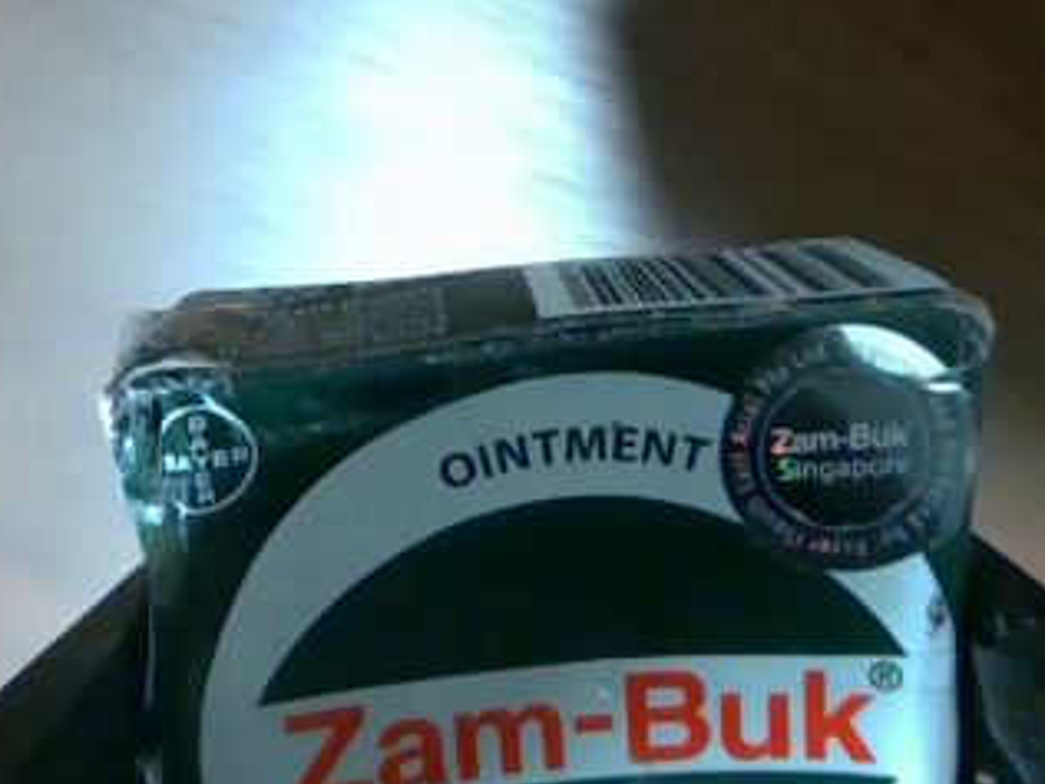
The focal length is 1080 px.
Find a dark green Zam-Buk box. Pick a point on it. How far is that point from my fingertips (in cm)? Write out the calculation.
Where the fingertips would meet: pixel (521, 638), depth ≈ 9.5 cm
Dark green Zam-Buk box: pixel (550, 501), depth ≈ 6.4 cm
Forward = object depth - fingertip depth = 6.4 - 9.5 = -3.1 cm
Right of the fingertips ≈ 0.2 cm
Down from the fingertips ≈ -1.9 cm
Straight-line distance = √(forward² + right² + down²) = √((-3.1)² + 0.2² + (-1.9)²) = 3.6 cm
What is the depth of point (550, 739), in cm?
6.6
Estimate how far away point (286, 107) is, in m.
0.138
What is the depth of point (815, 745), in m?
0.068
